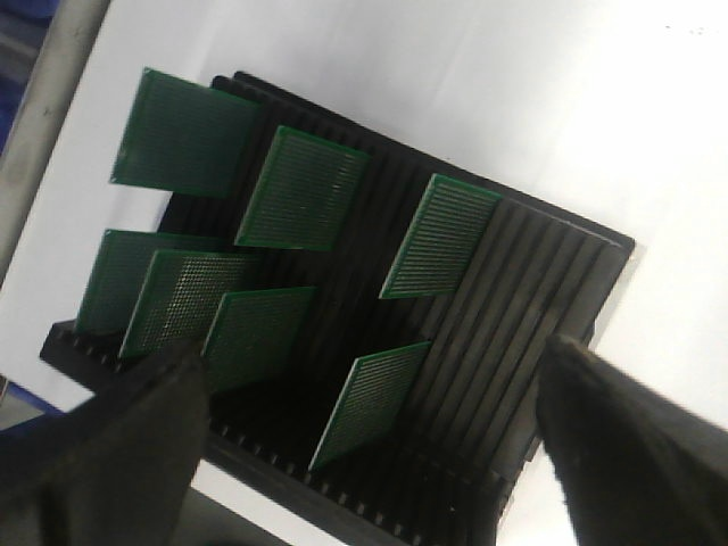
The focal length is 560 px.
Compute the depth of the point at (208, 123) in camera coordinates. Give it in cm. 30.8
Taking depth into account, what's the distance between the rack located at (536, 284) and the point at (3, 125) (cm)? 34.9
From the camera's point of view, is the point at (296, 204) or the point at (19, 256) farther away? point at (19, 256)
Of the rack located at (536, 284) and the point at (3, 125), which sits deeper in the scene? point at (3, 125)
